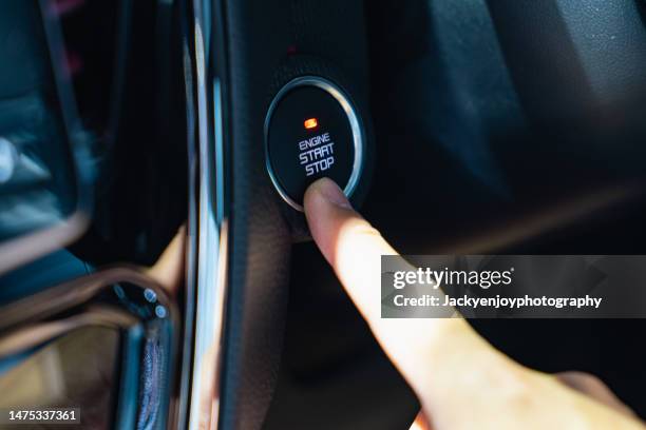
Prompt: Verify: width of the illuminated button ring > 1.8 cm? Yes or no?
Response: Yes

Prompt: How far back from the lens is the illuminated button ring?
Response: 29.3 cm

